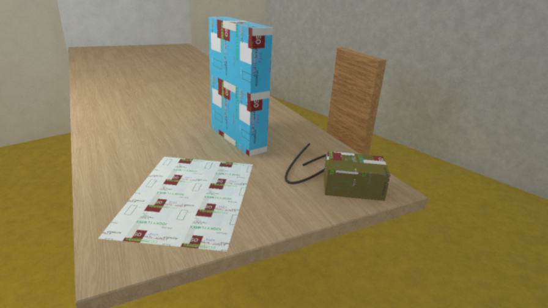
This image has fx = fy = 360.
Note to self: check how much farther the point at x=23, y=256 is from the camera than the box at x=356, y=176. Tell me briefly. Looks like 1.110 m.
How far does the point at x=375, y=191 lie from the point of view of this shot? Tell me briefly. 0.718 m from the camera.
What distance is the point at x=162, y=207 from the camera at? Tell me briefly. Close to 0.667 m.
Between the point at x=364, y=146 and the point at x=325, y=156, what's closest to the camera? Tell me briefly. The point at x=325, y=156, it seems.
How far does the box at x=356, y=176 sit from the point at x=364, y=146? Tell me briefly. About 1.533 m.
distance from camera to the point at x=204, y=140? Answer in a sentence. Its depth is about 0.941 m.
Find the distance between the point at x=317, y=166 and the camera. Tell me briefly. Close to 0.845 m.
